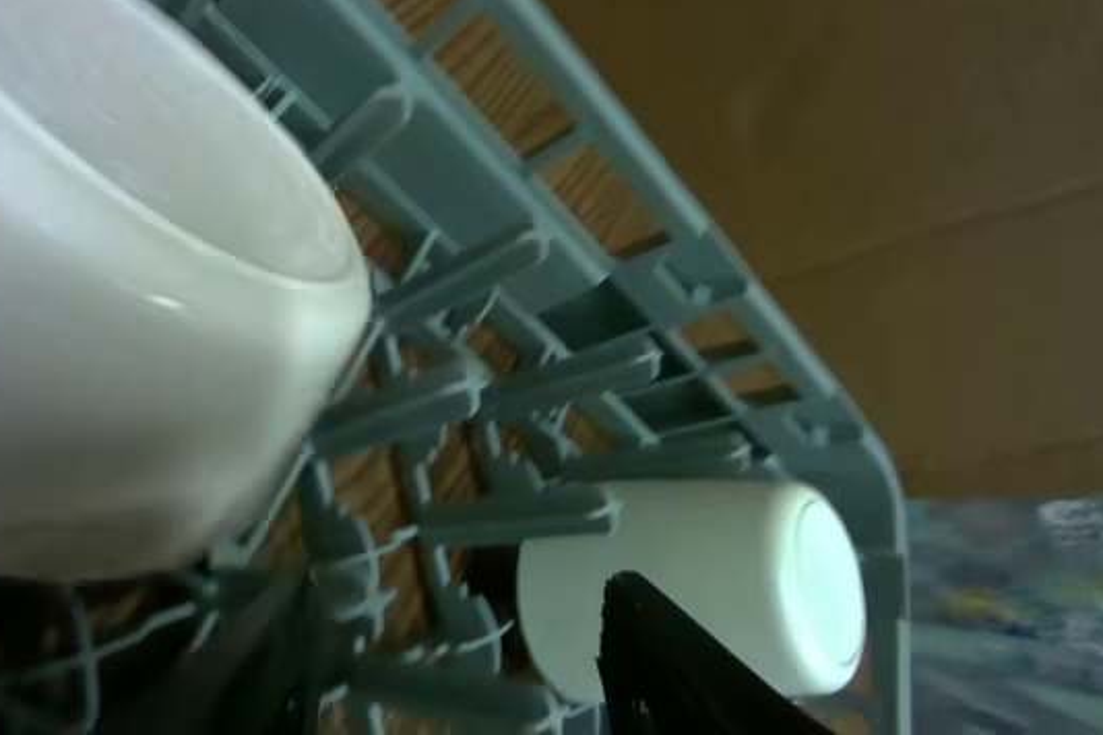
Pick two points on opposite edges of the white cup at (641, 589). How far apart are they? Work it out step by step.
Real size: about 10.6 cm
Opposite edges: (517, 593), (861, 584)
Size in pixels = sqrt((861 - 517)^2 + (593 - 584)^2) = 344 px
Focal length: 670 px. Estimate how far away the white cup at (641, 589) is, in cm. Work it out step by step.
Depth = focal length * real size / size in pixels = 670 * 10.6 / 344 = 20.6 cm
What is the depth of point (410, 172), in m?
0.247
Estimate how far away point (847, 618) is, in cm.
19.6
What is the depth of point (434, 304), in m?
0.225
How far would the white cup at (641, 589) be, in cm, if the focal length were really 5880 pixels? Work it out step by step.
Depth = focal length * real size / size in pixels = 5880 * 10.6 / 344 = 181.2 cm
